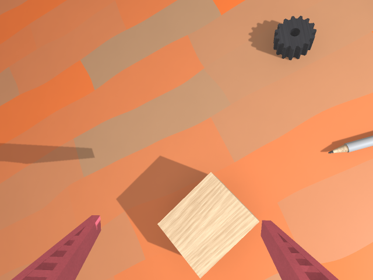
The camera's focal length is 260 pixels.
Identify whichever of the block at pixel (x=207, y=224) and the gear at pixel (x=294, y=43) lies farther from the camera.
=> The gear.
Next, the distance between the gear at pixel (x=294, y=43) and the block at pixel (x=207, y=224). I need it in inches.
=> Roughly 7.9in.
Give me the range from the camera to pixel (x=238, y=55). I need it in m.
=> Roughly 0.305m.
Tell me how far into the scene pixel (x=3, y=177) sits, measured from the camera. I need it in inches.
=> Roughly 13.6in.
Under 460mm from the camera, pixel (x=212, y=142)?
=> Yes.
